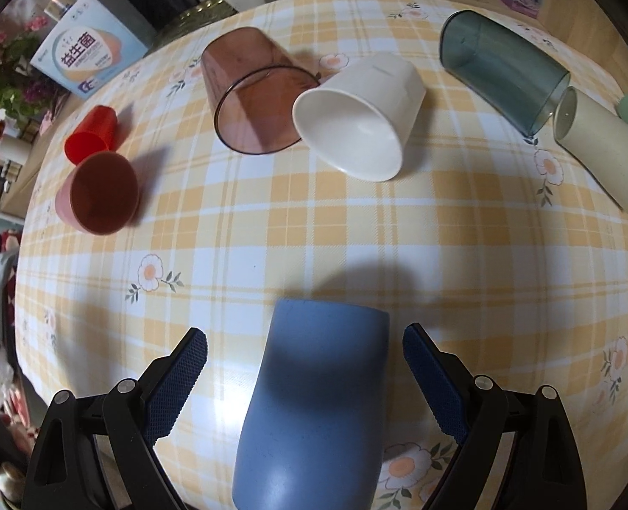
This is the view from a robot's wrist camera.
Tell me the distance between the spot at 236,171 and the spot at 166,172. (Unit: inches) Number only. 3.0
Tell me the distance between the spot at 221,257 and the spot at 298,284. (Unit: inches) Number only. 2.2
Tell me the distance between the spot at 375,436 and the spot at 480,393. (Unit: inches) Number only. 1.9
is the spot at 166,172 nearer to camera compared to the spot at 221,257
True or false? false
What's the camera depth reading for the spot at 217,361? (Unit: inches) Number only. 6.0
